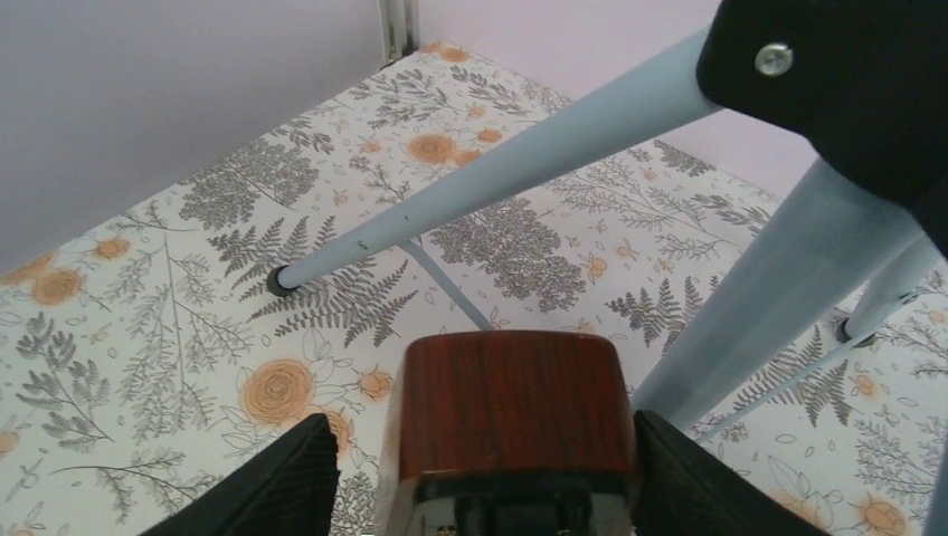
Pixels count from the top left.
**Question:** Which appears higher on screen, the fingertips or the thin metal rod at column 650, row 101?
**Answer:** the thin metal rod at column 650, row 101

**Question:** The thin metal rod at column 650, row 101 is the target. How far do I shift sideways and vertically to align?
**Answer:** 0.027 metres right, 0.063 metres up

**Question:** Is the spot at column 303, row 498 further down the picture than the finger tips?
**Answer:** yes

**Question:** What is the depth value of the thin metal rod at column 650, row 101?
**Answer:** 0.082 metres

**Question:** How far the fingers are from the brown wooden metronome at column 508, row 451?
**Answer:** 0.024 metres

